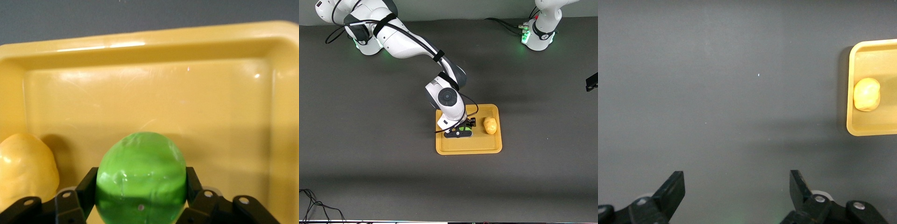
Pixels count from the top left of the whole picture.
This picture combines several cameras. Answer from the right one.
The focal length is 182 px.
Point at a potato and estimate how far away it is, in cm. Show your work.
Pixel: (866, 94)
Edges: (866, 78), (866, 111)
Span in the image = 111 - 78 = 33 px
Physical span ≈ 9.2 cm
Distance = focal length * physical span / span in the image = 182 * 9.2 / 33 = 50.7 cm
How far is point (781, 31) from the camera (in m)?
0.50
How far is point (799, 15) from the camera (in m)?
0.49
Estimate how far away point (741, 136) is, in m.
0.57
